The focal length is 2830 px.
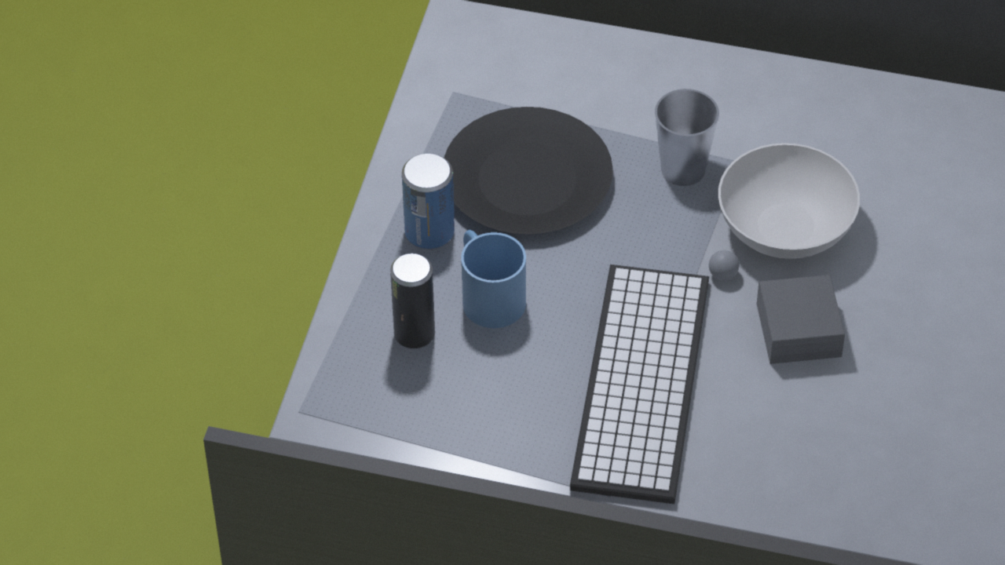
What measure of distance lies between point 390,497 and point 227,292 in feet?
4.902

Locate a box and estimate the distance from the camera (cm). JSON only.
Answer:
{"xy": [800, 319], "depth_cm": 358.4}

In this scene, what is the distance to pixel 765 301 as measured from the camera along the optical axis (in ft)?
11.820

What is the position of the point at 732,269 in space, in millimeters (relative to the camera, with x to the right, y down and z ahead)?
(298, -17, 3661)

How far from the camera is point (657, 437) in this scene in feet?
11.497

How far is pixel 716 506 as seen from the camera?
3.459 meters

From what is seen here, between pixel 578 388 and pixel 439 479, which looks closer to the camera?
pixel 439 479

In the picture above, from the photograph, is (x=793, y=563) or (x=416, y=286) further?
(x=416, y=286)

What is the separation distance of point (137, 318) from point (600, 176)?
1160 millimetres

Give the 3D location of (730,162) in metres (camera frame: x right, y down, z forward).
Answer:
(0.307, -0.162, 3.817)

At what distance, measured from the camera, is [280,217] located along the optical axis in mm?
4796

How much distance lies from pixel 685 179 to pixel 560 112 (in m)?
0.203

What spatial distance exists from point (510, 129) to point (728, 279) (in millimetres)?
387

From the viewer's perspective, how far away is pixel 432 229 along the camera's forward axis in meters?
3.688

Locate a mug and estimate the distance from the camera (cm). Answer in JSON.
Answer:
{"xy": [493, 278], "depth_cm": 368.5}

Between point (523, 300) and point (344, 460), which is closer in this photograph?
point (344, 460)

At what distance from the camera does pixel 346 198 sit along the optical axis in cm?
482.3

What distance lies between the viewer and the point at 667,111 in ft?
12.338

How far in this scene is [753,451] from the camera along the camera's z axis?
3.512m
